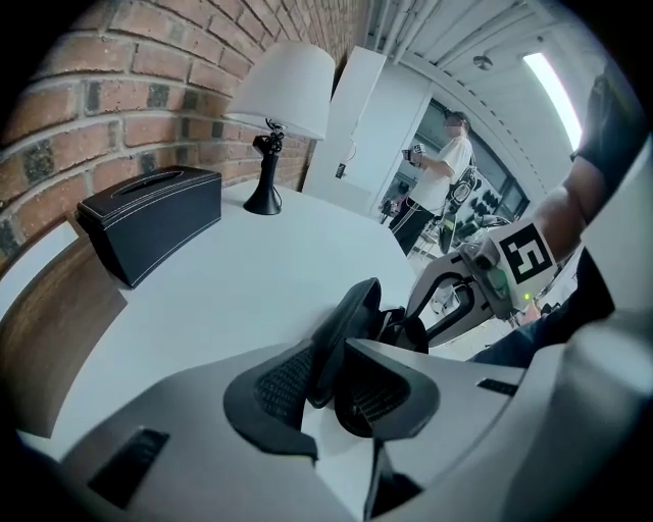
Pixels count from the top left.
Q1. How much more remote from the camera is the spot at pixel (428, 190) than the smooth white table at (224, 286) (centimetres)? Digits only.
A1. 83.2

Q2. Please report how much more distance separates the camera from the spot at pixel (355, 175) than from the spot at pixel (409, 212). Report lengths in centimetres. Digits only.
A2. 107.4

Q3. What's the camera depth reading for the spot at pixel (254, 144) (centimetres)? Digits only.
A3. 26.3

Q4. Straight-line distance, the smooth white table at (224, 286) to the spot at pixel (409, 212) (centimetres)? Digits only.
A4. 133.1

